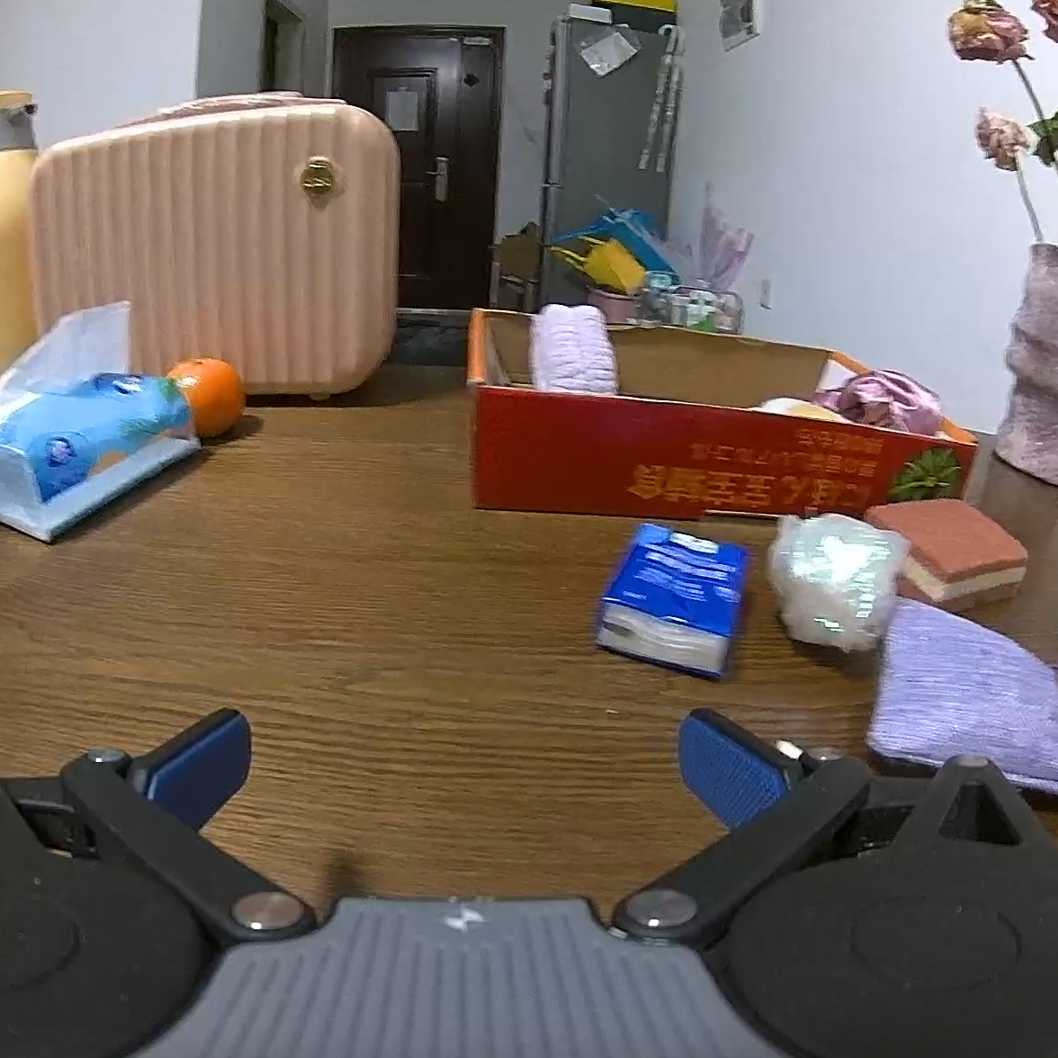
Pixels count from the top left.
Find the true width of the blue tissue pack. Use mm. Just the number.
54

